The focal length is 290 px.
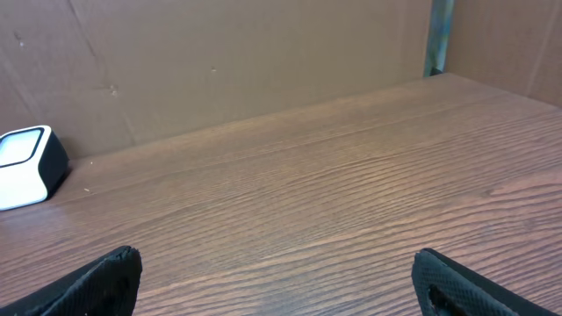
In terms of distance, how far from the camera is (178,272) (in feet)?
0.97

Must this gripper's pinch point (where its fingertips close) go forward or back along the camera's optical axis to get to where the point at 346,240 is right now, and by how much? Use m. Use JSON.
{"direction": "forward", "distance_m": 0.206}

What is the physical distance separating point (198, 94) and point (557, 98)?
2.077 ft

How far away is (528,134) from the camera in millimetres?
414

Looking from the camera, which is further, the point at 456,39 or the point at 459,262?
the point at 456,39

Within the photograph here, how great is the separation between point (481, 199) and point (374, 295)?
18.0 centimetres

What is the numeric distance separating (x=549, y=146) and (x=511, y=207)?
6.22 inches

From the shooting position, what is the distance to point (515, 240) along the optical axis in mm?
270

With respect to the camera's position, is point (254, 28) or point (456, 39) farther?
point (456, 39)

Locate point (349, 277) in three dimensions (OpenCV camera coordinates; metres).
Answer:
(0.065, 0.112, 0.263)

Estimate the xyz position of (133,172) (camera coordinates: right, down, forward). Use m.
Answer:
(-0.252, 0.027, 0.494)

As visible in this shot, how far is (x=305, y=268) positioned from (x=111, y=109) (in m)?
0.49

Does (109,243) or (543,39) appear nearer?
(109,243)

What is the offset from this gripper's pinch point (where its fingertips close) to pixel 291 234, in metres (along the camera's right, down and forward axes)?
(0.014, 0.052, 0.224)

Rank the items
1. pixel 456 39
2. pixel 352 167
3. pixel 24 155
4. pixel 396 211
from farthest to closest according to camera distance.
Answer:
pixel 456 39 → pixel 24 155 → pixel 352 167 → pixel 396 211

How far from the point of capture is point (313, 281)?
0.27 m

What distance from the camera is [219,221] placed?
35.5 centimetres

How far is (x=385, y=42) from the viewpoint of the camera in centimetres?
60.8

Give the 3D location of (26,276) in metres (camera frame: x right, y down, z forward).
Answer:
(-0.289, 0.138, 0.324)

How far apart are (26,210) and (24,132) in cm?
14.0

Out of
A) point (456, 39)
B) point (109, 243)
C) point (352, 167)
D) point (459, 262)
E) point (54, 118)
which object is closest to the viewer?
point (459, 262)

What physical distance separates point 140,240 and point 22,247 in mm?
169

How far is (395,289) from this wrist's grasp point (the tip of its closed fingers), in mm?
201

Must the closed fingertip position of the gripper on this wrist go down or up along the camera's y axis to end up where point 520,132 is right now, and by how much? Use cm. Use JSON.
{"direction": "up", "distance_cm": 7.2}

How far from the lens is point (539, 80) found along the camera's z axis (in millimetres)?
488

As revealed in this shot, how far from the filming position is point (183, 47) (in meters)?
0.53

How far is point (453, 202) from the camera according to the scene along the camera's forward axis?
32.4cm
